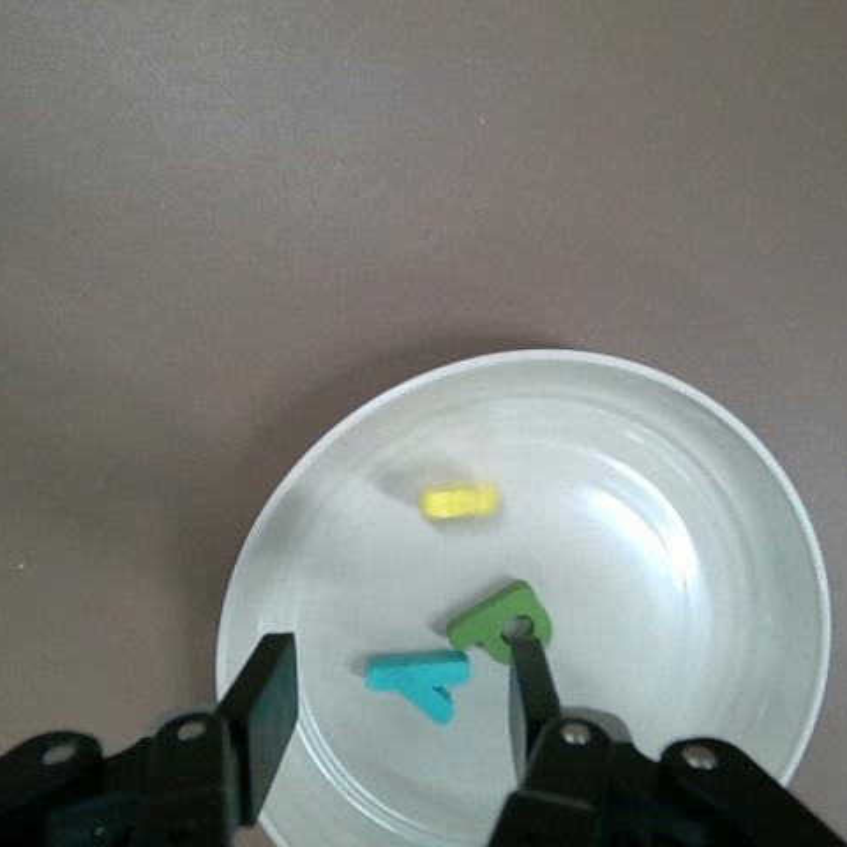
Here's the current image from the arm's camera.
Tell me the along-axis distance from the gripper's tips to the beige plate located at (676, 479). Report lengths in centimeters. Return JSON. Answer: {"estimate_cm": 7}
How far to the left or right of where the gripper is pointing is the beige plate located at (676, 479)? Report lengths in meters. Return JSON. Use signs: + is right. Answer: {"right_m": 0.09}
